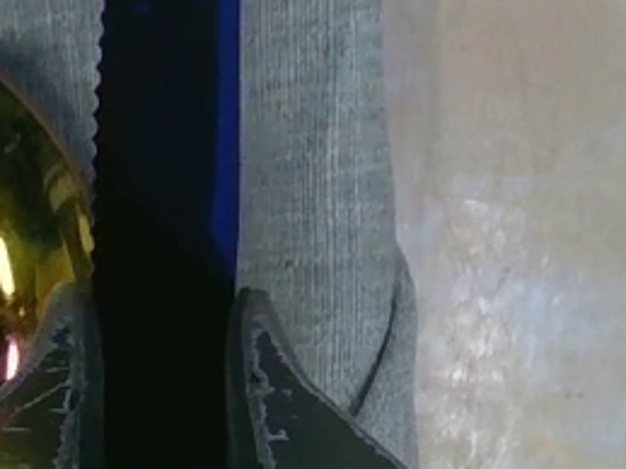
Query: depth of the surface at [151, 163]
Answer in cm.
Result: 12.9 cm
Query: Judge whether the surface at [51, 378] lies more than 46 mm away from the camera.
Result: yes
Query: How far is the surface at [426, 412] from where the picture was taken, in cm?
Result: 18.5 cm
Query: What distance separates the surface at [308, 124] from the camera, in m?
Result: 0.170 m
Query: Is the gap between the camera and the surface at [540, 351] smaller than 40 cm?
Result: yes
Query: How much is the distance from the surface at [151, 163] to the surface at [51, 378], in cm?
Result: 3.4 cm
